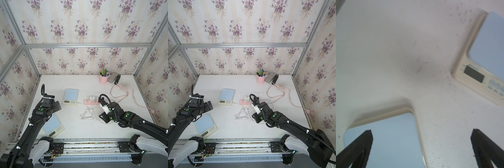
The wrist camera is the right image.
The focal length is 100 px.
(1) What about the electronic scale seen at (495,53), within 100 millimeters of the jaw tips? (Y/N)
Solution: N.
